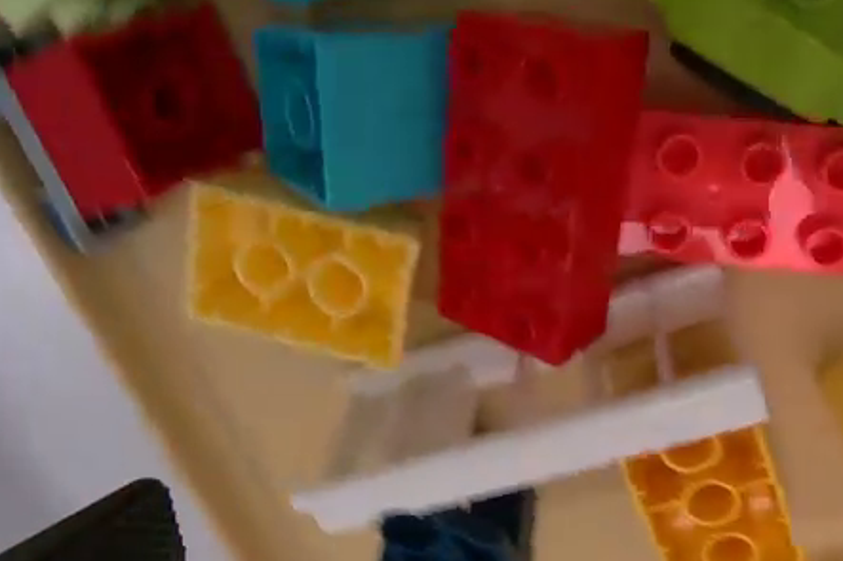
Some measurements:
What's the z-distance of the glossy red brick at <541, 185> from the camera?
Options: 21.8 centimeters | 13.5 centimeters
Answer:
13.5 centimeters
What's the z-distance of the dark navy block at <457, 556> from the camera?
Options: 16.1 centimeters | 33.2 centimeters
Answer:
16.1 centimeters
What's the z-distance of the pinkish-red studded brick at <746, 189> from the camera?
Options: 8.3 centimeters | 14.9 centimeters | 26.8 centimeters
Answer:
14.9 centimeters
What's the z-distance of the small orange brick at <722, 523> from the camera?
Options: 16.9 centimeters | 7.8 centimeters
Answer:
16.9 centimeters
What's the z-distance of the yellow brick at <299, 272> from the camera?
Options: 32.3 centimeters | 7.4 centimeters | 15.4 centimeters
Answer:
15.4 centimeters
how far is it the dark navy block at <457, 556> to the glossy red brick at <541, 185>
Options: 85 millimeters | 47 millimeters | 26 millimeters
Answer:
85 millimeters
